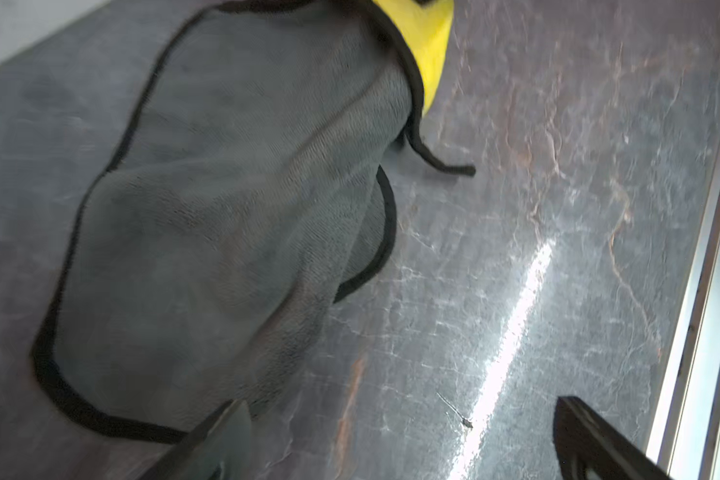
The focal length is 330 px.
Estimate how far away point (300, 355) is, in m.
0.197
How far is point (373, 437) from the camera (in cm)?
19.4
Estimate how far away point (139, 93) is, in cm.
22.9
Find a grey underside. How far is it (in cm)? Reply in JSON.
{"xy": [225, 216], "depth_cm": 20.5}
